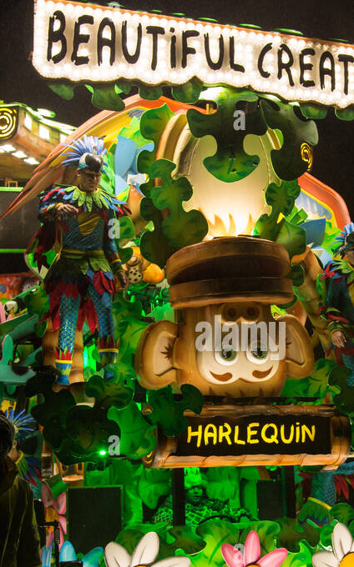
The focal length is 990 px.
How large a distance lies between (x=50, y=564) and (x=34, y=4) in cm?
489

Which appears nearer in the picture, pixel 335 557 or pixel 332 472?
pixel 335 557

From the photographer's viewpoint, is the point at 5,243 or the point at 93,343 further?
the point at 5,243

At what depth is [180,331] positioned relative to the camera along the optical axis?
29.0 ft

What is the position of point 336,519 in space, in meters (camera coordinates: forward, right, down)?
(9.08, 1.49, 2.21)

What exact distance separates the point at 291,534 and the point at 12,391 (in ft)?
10.4

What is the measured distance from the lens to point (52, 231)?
9351 mm

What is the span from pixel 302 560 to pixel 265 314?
2.26 m

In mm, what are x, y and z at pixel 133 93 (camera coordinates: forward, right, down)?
(10973, -465, -2040)

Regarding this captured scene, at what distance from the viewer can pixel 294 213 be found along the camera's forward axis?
10167 millimetres

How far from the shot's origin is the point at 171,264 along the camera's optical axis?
356 inches

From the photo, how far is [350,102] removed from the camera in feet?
32.8

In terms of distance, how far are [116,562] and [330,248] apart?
438 cm

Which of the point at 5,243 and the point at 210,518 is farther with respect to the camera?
the point at 5,243

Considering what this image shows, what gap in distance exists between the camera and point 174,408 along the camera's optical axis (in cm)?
826

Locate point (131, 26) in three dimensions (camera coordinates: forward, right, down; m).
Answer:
(9.30, -0.41, -2.33)

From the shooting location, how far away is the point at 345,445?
29.0 feet

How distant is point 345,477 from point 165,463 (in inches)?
105

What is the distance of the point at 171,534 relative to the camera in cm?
839

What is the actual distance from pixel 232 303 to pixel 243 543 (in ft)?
6.97

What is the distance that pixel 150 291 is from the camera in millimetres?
10027
